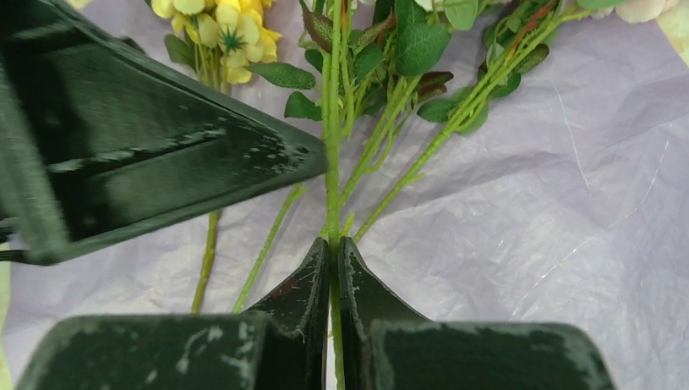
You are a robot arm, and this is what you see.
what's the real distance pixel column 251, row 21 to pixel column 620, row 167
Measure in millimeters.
289

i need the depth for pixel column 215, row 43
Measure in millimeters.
291

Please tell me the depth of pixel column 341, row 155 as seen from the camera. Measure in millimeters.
279

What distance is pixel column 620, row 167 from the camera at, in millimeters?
256

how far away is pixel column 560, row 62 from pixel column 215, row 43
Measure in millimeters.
269

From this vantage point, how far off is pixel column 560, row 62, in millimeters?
277

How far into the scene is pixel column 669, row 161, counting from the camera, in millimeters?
254

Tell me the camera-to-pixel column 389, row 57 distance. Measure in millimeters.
255

